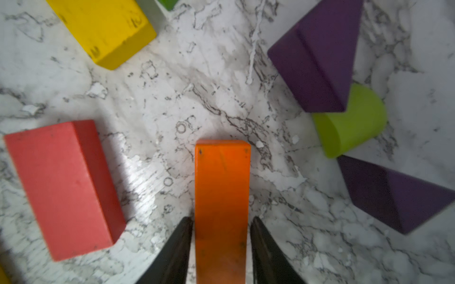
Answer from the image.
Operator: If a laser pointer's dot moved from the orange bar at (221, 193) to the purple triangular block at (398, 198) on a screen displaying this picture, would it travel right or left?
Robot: right
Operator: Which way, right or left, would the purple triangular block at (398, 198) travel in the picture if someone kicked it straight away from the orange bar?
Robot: right
